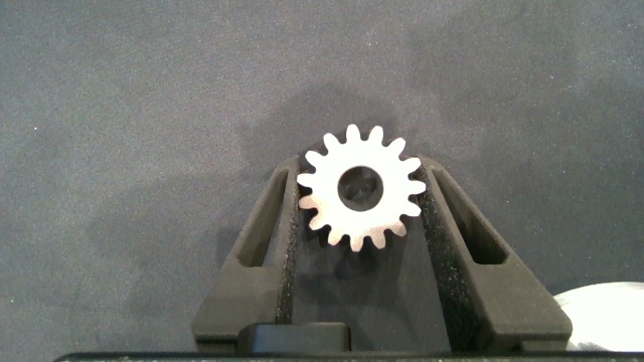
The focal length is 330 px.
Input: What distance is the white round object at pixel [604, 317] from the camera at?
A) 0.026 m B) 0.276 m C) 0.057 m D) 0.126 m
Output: D
